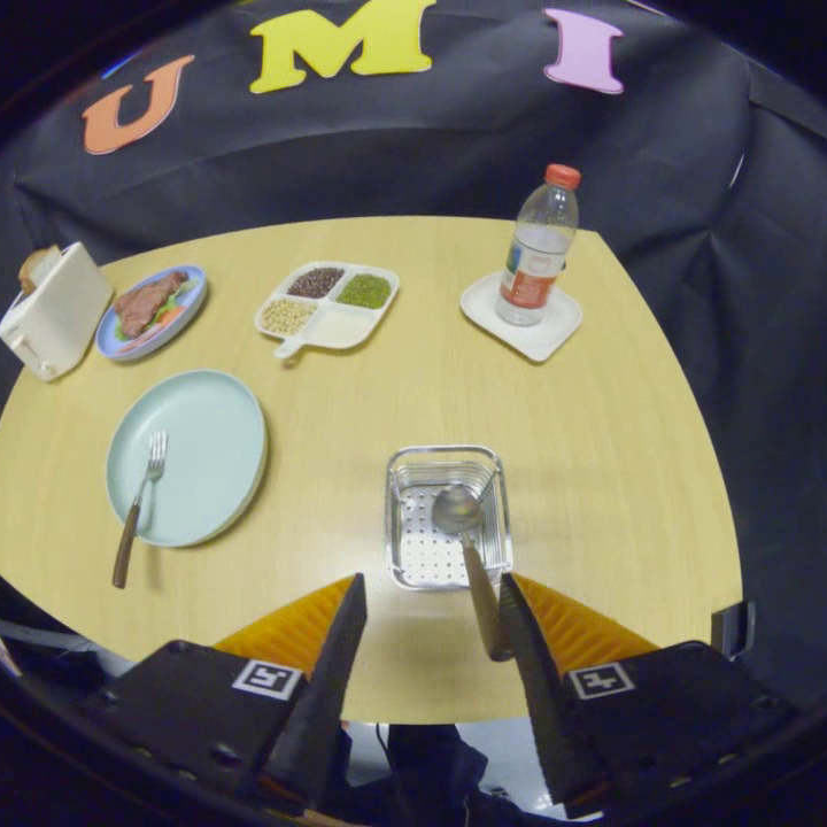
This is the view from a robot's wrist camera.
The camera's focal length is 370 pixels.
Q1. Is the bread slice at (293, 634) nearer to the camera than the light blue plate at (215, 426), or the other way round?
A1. The bread slice.

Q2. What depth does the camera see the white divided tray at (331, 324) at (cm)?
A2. Approximately 41.0 centimeters.

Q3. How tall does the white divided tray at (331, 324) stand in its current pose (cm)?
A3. Approximately 2.4 centimeters.

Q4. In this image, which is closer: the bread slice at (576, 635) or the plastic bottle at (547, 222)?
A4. The bread slice.

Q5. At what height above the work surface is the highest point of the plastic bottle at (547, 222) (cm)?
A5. Approximately 22.0 centimeters.

